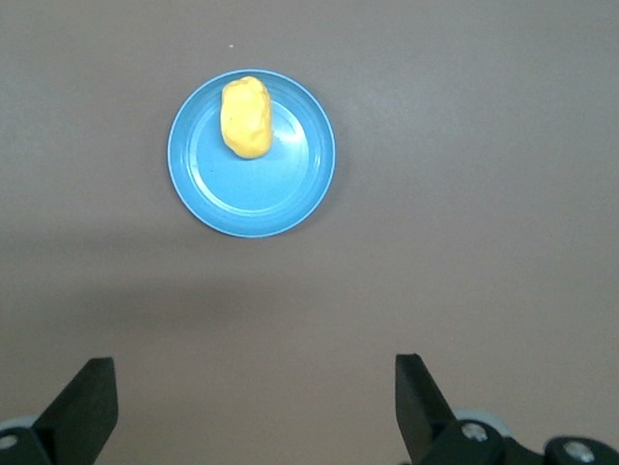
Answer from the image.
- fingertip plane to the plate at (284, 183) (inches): 16.6
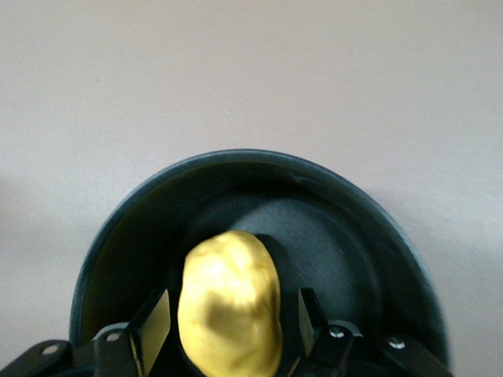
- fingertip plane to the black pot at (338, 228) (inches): 1.7
